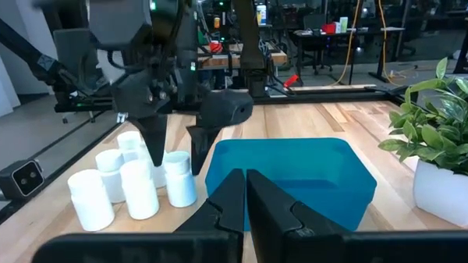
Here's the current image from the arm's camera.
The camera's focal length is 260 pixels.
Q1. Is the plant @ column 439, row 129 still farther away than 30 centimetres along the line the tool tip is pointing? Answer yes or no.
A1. no

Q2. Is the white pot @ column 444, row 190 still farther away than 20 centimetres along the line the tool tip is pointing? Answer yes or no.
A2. no

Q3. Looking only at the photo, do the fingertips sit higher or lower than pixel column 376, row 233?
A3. higher

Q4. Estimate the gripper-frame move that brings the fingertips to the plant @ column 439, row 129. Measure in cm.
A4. right 22.6 centimetres; down 3.2 centimetres; forward 16.9 centimetres

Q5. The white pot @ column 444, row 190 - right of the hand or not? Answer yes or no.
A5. yes

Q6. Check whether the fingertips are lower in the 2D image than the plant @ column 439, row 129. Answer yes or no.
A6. yes

